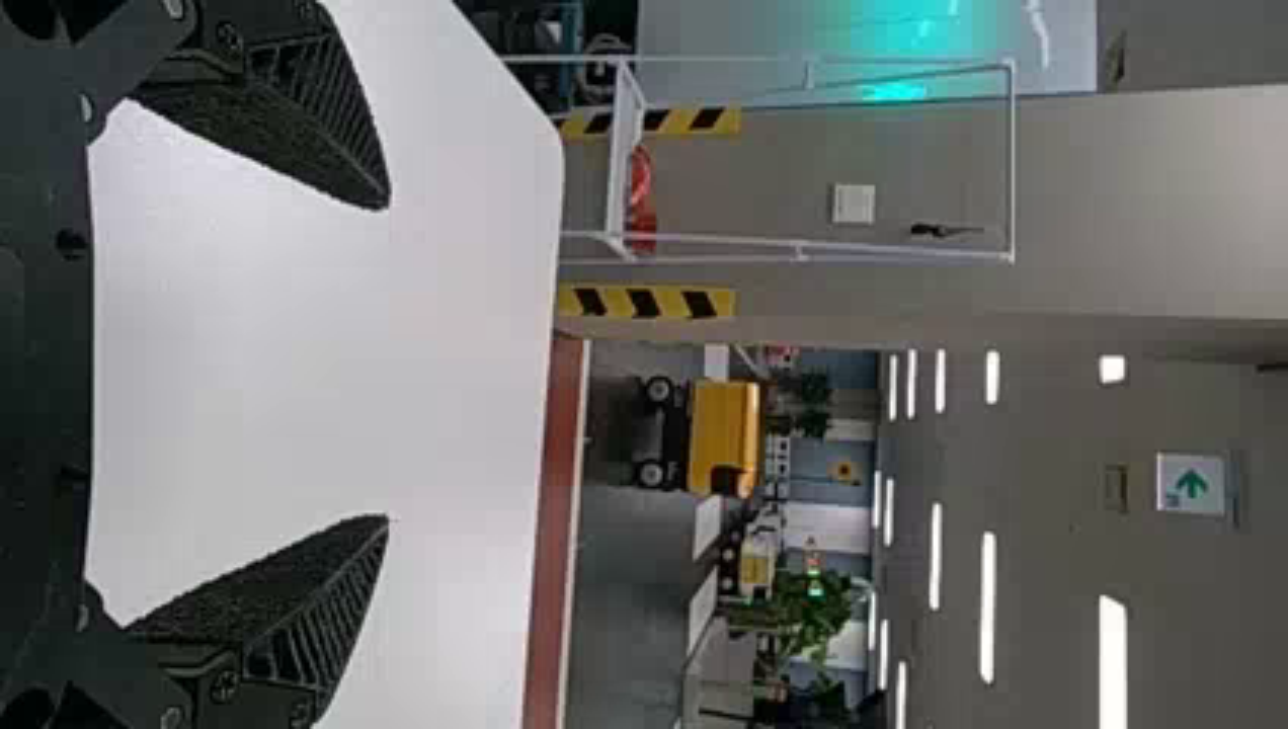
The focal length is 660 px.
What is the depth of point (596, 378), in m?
3.387
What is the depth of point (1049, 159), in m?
1.962
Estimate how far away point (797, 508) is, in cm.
1345.3
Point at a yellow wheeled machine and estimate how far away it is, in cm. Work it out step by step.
Pixel: (709, 463)
Endpoints: (695, 490), (704, 381)
Size in the image = √((704 − 695)² + (490 − 381)²) = 109 px
Physical size ≈ 69.3 cm
Depth = focal length × physical size ÷ size in the image = 660 × 69.3 ÷ 109 = 419.6 cm
